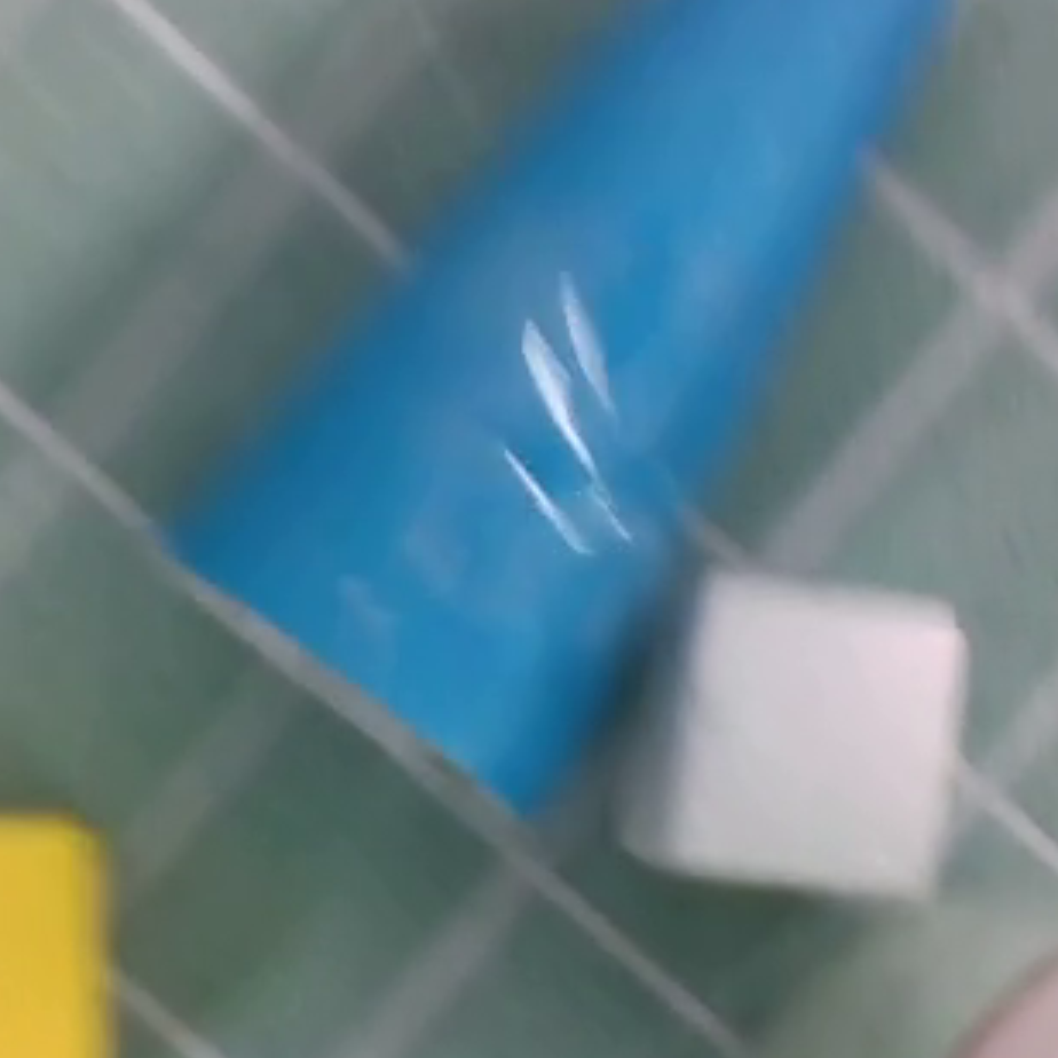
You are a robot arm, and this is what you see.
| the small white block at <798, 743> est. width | 4 cm |
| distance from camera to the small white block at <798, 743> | 27 cm |
